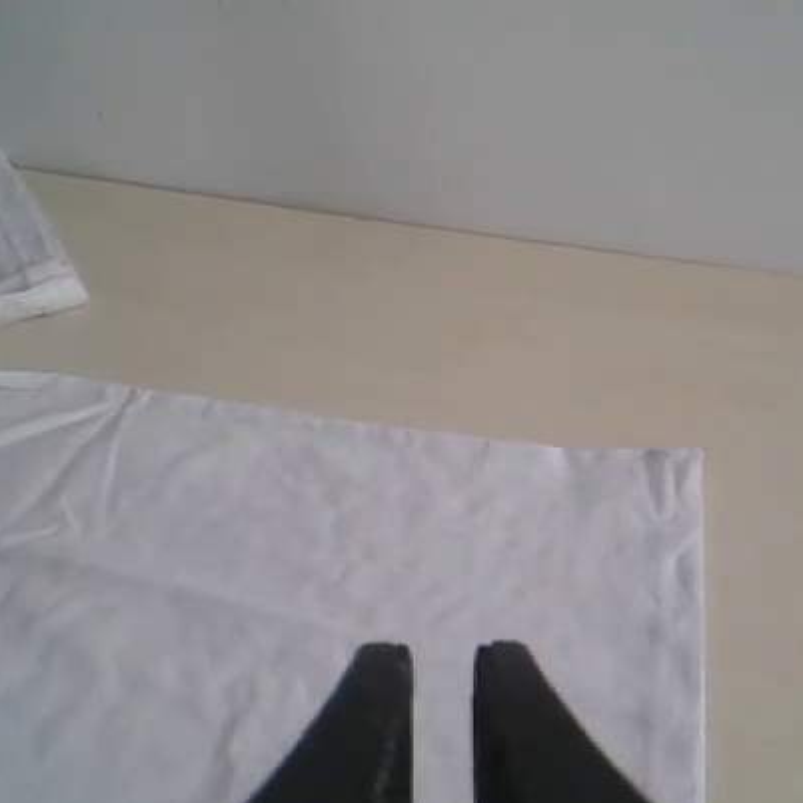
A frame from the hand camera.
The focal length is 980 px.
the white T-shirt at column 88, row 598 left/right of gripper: left
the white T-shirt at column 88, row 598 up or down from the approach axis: down
